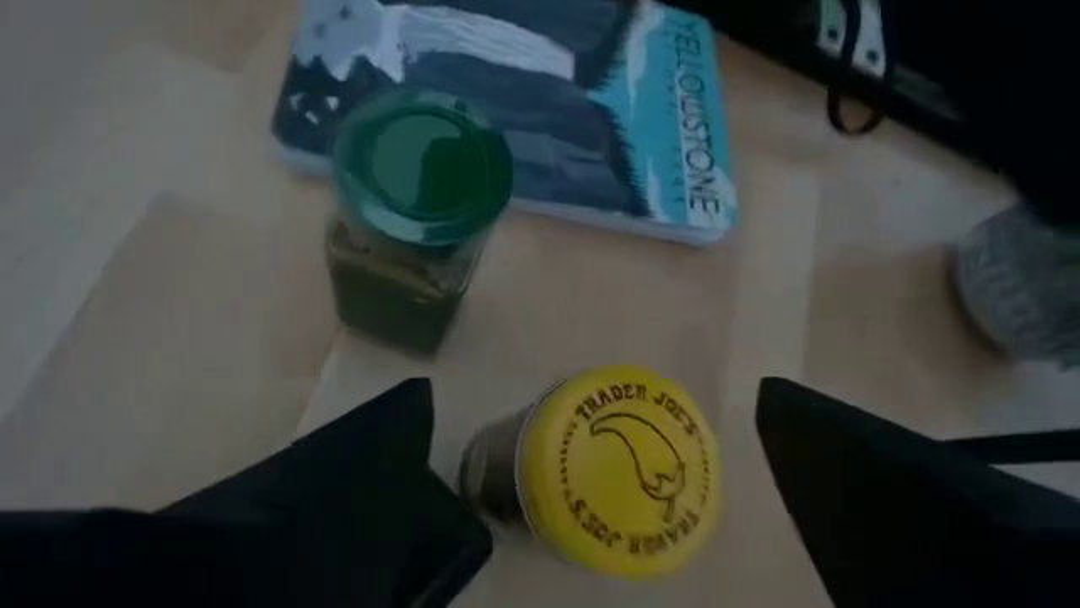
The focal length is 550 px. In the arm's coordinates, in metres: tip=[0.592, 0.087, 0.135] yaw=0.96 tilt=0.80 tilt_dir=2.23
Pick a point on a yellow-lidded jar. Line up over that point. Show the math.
Yellow-lidded jar: at (616, 473)
Where the gripper would land: (569, 417)
Gap right in the picture ≈ 0.011 m
Gap up in the picture ≈ -0.012 m
Picture right, in the arm's axes = (cos(yaw), sin(yaw)) = (cos(0.96), sin(0.96)) = (0.574, 0.819)
Picture up, in the arm's axes = (-sin(yaw), cos(yaw)) = (-0.819, 0.574)
Move = gap right * picture right + gap up * picture up = 0.011 * (0.574, 0.819) + (-0.012) * (-0.819, 0.574) = (0.016, 0.002) m
New position = tip + move = (0.592, 0.087) + (0.016, 0.002) = (0.608, 0.089) m
Length of the move = sqrt(0.016^2 + 0.002^2) = 0.016 m
Lined up before the move (within 0.02 m)? 0.016 < 0.02, so yes
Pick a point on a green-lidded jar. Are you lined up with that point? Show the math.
Green-lidded jar: at (419, 213)
Where the gripper would land: (569, 417)
Gap right in the picture ≈ -0.038 m
Gap up in the picture ≈ 0.045 m
Picture right, in the arm's axes = (cos(yaw), sin(yaw)) = (cos(0.96), sin(0.96)) = (0.574, 0.819)
Picture up, in the arm's axes = (-sin(yaw), cos(yaw)) = (-0.819, 0.574)
Move = gap right * picture right + gap up * picture up = -0.038 * (0.574, 0.819) + 0.045 * (-0.819, 0.574) = (-0.059, -0.005) m
New position = tip + move = (0.592, 0.087) + (-0.059, -0.005) = (0.533, 0.082) m
Length of the move = sqrt((-0.059)^2 + (-0.005)^2) = 0.059 m
Lined up (within 0.02 m)? 0.059 >= 0.02, so no
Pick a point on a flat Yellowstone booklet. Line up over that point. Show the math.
Flat Yellowstone booklet: at (525, 93)
Where the gripper would land: (569, 417)
Gap right in the picture ≈ 0.011 m (measured in the arm's xy plane; from this camera angle, the point appears left of the landing spot)
Gap up in the picture ≈ 0.178 m
Picture right, in the arm's axes = (cos(yaw), sin(yaw)) = (cos(0.96), sin(0.96)) = (0.574, 0.819)
Picture up, in the arm's axes = (-sin(yaw), cos(yaw)) = (-0.819, 0.574)
Move = gap right * picture right + gap up * picture up = 0.011 * (0.574, 0.819) + 0.178 * (-0.819, 0.574) = (-0.139, 0.111) m
New position = tip + move = (0.592, 0.087) + (-0.139, 0.111) = (0.453, 0.198) m
Length of the move = sqrt((-0.139)^2 + 0.111^2) = 0.178 m
Lined up before the move (within 0.02 m)? 0.178 >= 0.02, so no
